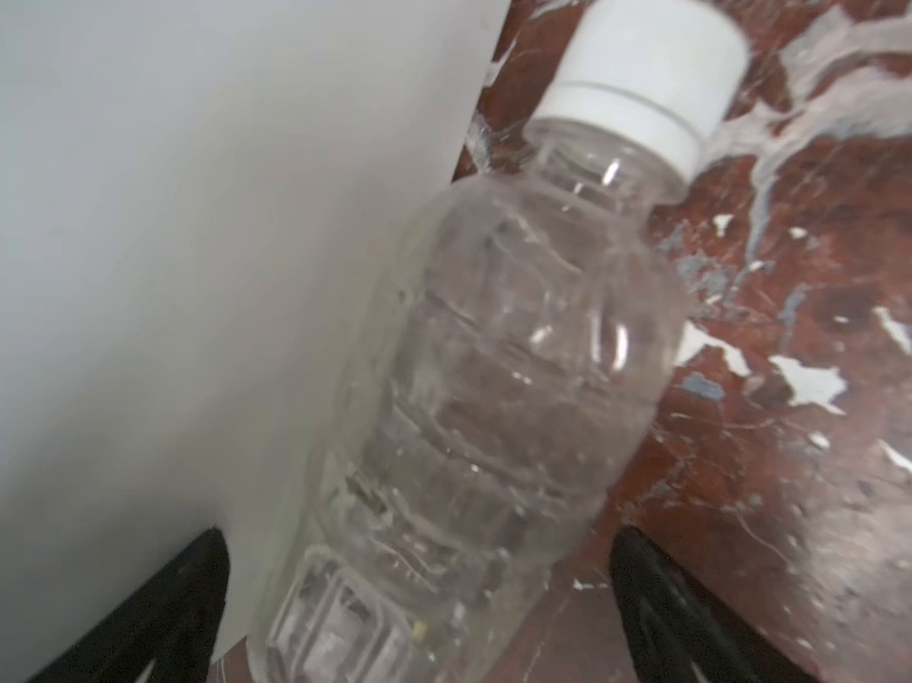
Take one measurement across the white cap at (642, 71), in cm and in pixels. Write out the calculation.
True span ≈ 2.8 cm
Edges: (571, 38), (726, 111)
Span in pixels = sqrt((726 - 571)^2 + (111 - 38)^2) = 171 px
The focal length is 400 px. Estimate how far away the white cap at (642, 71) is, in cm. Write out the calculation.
Depth = focal length * true span / span in pixels = 400 * 2.8 / 171 = 6.5 cm
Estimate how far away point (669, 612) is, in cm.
7.3
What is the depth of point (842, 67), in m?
0.08
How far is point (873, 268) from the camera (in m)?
0.08
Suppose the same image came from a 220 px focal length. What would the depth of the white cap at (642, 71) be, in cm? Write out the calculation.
Depth = focal length * true span / span in pixels = 220 * 2.8 / 171 = 3.6 cm
